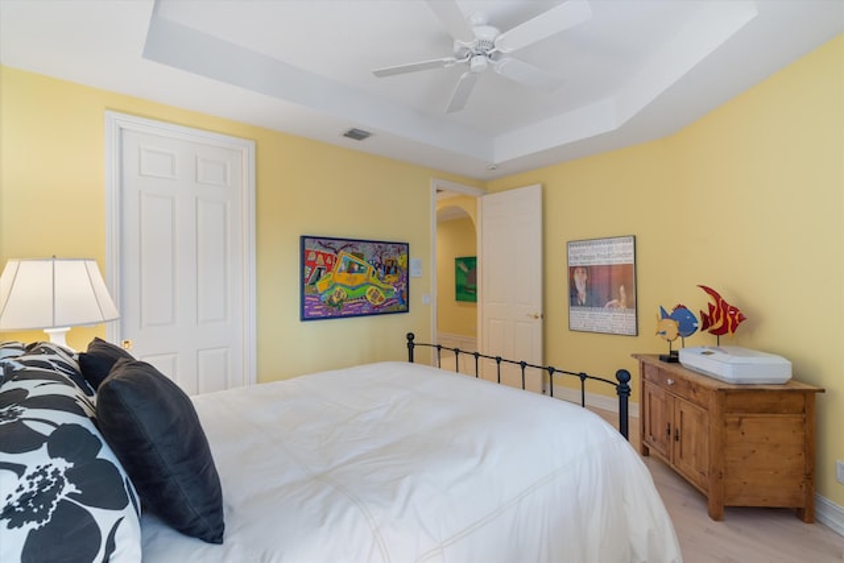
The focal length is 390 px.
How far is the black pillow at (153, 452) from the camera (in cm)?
83.1
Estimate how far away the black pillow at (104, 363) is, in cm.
130.2
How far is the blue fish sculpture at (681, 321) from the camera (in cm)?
251.7
